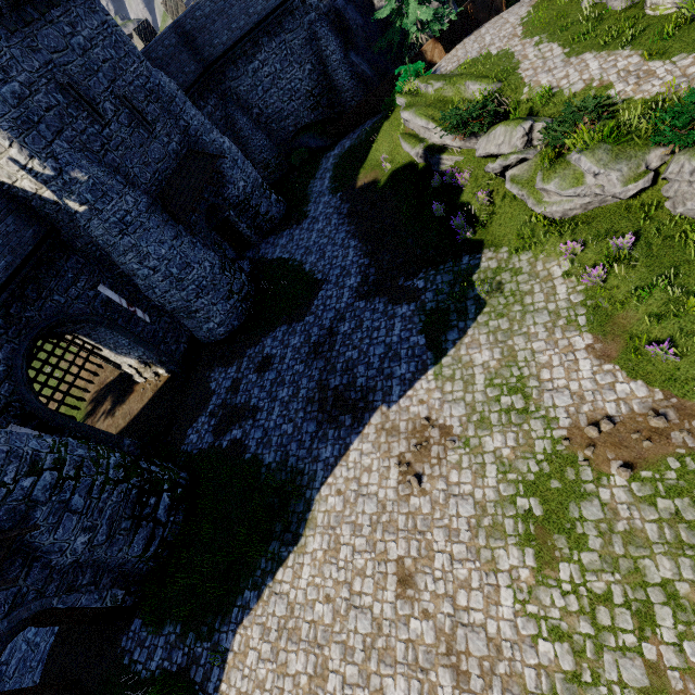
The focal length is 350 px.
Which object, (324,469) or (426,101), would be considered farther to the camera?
(426,101)

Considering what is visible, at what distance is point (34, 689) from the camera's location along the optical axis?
10.9 meters

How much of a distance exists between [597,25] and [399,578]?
21.5 m

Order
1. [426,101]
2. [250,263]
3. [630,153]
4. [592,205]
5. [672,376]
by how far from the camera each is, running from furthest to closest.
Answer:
[250,263]
[426,101]
[592,205]
[630,153]
[672,376]

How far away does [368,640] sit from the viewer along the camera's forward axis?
28.4 feet

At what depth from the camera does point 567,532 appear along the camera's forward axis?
26.1 ft

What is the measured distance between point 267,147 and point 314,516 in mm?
26533

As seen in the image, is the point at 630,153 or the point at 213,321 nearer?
the point at 630,153

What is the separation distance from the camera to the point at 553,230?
470 inches

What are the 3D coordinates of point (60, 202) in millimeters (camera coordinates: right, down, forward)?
(-11875, -5994, 14367)

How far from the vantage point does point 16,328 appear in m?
14.0

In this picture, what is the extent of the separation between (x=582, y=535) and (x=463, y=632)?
11.4 feet

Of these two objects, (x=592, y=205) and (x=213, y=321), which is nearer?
(x=592, y=205)

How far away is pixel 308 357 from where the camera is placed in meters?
15.5

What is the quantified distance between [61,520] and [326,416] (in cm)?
903

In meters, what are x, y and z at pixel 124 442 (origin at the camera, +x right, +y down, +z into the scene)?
(-10.67, 4.54, 16.61)

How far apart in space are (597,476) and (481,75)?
17.7 metres

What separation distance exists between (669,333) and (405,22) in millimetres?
22328

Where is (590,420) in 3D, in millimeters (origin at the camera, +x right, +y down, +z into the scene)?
(6193, 1870, 8867)

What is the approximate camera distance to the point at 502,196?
14.1 metres

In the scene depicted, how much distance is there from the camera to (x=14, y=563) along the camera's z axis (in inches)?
409

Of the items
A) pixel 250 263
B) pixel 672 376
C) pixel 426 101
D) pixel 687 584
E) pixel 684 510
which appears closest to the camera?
pixel 687 584

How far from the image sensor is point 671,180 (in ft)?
32.4
